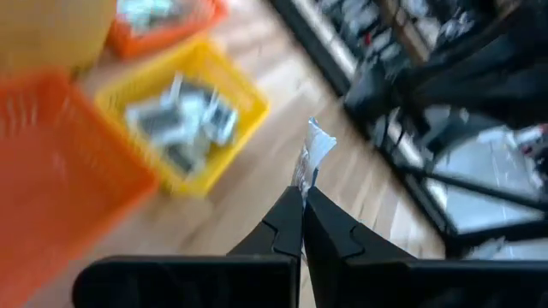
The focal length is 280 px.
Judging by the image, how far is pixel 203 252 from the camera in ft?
0.884

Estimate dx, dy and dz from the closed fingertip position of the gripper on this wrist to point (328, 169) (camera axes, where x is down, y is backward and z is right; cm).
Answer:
(0.3, -34.4, 7.6)

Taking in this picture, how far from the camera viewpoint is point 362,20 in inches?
100.94

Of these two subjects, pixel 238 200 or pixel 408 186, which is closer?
pixel 238 200

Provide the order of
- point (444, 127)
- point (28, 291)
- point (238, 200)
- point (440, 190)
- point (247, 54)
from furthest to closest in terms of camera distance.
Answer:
point (444, 127) > point (440, 190) > point (247, 54) > point (238, 200) > point (28, 291)

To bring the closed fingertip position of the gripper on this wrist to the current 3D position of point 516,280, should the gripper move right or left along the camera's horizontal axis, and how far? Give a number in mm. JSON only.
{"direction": "right", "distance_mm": 21}

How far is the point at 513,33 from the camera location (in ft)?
0.563

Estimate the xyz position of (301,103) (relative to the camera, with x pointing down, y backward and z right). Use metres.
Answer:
(-0.093, -0.482, 0.045)

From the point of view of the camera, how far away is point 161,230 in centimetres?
25.3

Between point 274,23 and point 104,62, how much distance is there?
13.48 inches

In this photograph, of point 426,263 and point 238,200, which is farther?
point 238,200

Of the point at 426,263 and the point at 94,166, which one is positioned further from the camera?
the point at 94,166

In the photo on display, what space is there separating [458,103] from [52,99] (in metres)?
0.290

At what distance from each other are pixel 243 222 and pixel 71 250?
0.172 m

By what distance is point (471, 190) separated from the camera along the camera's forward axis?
0.530 m

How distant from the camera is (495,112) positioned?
18.6 centimetres

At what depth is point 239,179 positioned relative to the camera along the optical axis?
1.090 ft

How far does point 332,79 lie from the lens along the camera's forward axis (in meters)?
0.562

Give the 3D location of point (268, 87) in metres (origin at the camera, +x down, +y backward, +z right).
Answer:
(-0.108, -0.437, -0.011)

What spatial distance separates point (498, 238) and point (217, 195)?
58.5 centimetres

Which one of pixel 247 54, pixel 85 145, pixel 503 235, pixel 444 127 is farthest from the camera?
pixel 444 127

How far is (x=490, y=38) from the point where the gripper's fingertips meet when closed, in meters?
0.182

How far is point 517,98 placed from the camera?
6.82 inches

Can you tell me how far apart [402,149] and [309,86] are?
27.3 centimetres

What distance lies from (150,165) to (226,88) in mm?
152

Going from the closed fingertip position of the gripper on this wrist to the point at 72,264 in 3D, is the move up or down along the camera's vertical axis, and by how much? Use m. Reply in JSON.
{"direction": "down", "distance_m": 0.061}

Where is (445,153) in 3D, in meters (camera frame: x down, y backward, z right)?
(-0.018, -1.752, 1.081)
